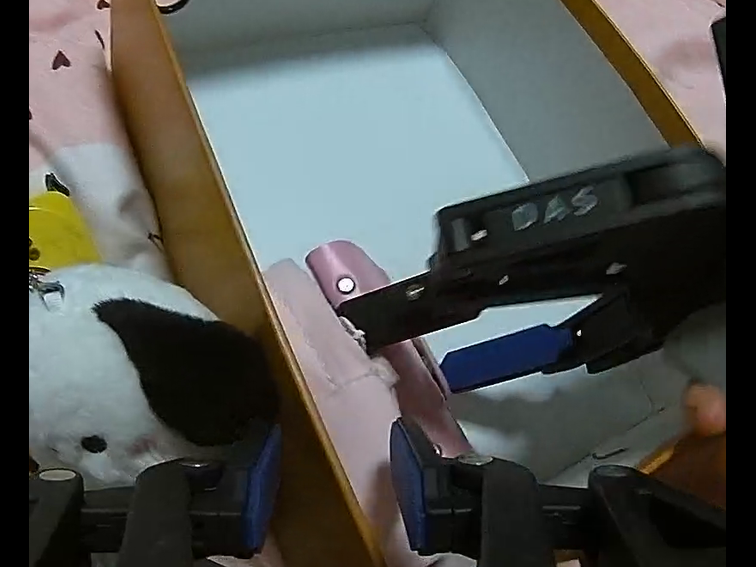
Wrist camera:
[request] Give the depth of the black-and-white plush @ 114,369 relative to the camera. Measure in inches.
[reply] 6.2 in.
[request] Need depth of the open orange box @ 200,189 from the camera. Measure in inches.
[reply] 7.8 in.
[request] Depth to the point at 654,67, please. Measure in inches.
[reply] 14.6 in.
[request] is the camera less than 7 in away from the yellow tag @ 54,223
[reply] No.
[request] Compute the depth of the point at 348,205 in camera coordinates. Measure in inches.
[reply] 13.0 in.
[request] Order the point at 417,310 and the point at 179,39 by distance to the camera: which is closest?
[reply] The point at 417,310.
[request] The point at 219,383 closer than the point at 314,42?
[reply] Yes.
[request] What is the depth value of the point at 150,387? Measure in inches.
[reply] 6.3 in.
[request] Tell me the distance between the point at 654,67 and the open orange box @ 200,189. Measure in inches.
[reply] 12.3 in.
